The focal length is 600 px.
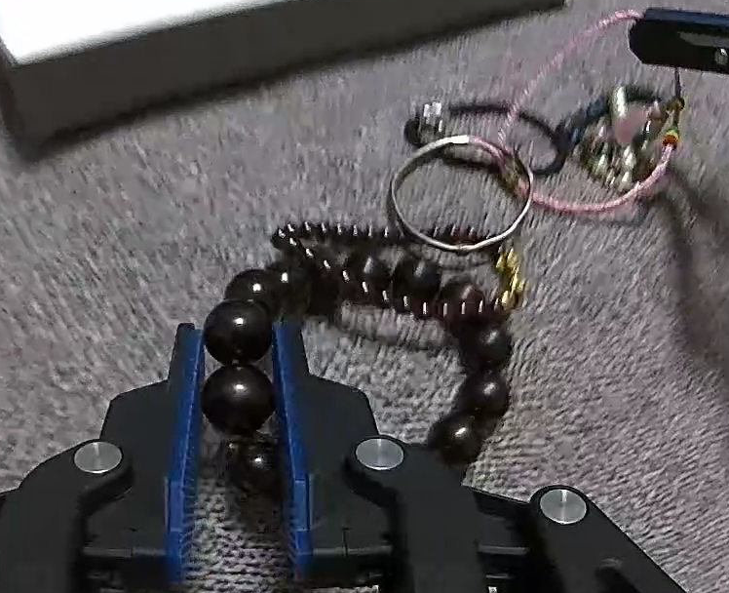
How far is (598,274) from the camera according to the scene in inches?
7.70

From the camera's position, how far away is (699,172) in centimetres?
24.7

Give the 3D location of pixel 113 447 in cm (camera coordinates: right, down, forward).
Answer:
(-3.4, 2.2, 7.7)

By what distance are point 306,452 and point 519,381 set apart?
0.324ft

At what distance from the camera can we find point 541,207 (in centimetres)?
20.6

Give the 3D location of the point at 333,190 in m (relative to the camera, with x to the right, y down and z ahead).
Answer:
(-0.010, -0.034, 0.194)

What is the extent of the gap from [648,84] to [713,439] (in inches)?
7.10

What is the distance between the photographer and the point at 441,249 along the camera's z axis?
0.613 feet

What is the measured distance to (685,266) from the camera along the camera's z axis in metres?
0.21

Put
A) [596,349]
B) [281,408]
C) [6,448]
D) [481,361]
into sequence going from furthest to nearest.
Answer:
[596,349]
[481,361]
[6,448]
[281,408]

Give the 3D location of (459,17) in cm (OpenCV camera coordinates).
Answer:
(4.9, -12.8, 25.9)

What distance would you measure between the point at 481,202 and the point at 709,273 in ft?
0.34

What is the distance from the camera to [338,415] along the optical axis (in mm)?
95

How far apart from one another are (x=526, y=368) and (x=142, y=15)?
0.22 metres

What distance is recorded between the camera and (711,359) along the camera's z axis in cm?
19.2

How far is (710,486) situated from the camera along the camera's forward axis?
0.16 m

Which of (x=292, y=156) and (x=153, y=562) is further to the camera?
(x=292, y=156)

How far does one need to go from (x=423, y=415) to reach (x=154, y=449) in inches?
3.46

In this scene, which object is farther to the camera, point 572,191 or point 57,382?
point 572,191

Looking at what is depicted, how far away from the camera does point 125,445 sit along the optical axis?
8.1 centimetres

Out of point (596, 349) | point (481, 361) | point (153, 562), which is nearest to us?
point (153, 562)

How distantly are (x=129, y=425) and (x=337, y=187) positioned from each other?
0.13 metres

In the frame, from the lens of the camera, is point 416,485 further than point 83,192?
No
